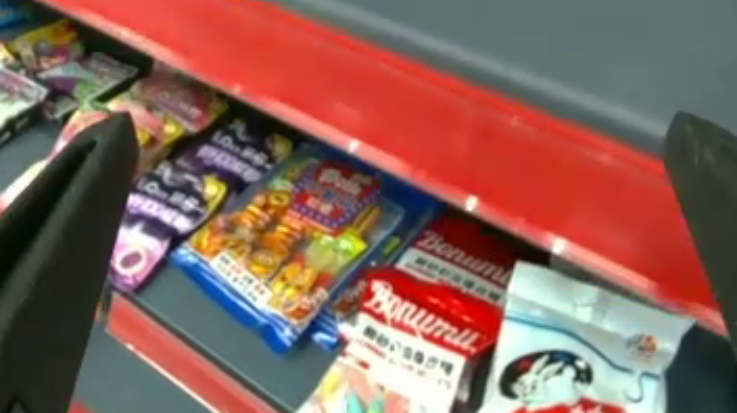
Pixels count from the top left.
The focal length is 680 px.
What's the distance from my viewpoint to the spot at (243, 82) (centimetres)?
about 28.1 centimetres
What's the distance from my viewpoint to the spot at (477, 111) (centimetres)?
about 22.6 centimetres
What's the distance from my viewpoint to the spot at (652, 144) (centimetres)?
about 21.0 centimetres
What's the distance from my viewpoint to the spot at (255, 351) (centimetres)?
about 63.3 centimetres
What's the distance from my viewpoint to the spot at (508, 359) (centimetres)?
about 57.4 centimetres
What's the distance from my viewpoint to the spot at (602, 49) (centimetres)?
about 24.0 centimetres
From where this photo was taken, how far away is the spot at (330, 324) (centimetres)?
about 64.0 centimetres
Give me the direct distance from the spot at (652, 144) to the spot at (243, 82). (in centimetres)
about 15.9 centimetres
